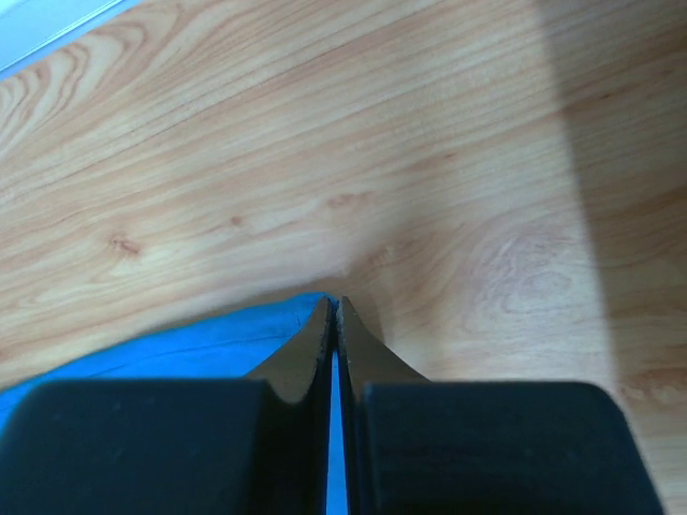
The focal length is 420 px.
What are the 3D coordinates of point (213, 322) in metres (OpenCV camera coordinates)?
(-0.055, 0.029, 0.181)

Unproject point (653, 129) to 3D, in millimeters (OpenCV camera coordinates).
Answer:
(101, -41, 132)

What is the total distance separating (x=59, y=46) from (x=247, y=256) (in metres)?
0.123

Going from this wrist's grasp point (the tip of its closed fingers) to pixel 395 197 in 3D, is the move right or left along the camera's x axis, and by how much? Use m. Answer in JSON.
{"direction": "right", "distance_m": 0.022}

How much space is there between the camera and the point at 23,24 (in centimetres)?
17.9

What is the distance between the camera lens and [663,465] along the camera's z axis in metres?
0.148

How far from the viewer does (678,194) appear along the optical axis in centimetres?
13.3

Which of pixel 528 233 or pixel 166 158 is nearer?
pixel 528 233

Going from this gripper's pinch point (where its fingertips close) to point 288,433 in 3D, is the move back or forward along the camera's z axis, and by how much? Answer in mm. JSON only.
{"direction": "back", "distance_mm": 104}

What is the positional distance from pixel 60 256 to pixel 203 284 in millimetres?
76

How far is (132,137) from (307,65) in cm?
8.2

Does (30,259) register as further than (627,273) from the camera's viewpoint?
Yes

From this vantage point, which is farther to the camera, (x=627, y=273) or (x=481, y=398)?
(x=627, y=273)

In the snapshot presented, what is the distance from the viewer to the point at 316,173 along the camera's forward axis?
0.160 metres

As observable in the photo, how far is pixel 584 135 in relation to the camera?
0.448 feet

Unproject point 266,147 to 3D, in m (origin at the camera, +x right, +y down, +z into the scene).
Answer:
(-0.028, -0.042, 0.163)

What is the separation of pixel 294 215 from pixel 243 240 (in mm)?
25

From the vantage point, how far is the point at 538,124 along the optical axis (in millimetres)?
139

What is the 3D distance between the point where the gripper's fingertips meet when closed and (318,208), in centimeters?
4.1

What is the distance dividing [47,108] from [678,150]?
24.6 cm

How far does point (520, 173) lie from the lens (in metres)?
0.143

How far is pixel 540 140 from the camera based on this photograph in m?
0.140

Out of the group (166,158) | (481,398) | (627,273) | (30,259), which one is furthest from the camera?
(30,259)

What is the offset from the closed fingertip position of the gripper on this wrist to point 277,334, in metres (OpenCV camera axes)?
(-0.025, 0.013, 0.026)

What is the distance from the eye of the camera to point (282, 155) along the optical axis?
16.2 centimetres

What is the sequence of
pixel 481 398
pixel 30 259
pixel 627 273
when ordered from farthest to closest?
pixel 30 259 > pixel 627 273 > pixel 481 398

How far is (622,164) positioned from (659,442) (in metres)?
0.100
